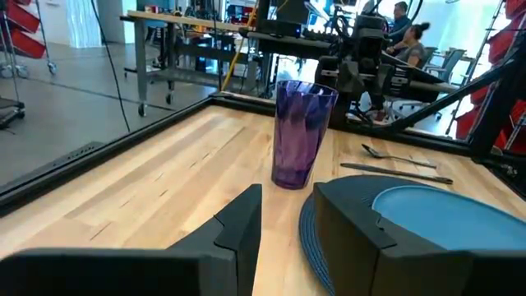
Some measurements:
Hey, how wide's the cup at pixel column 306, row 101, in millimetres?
72 mm.

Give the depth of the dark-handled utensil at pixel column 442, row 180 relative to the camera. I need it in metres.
0.530 m.

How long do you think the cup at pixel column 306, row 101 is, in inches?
6.7 in.

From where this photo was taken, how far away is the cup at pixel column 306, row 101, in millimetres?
362 mm.

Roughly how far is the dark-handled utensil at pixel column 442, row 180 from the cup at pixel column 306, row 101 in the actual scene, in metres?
0.366 m.

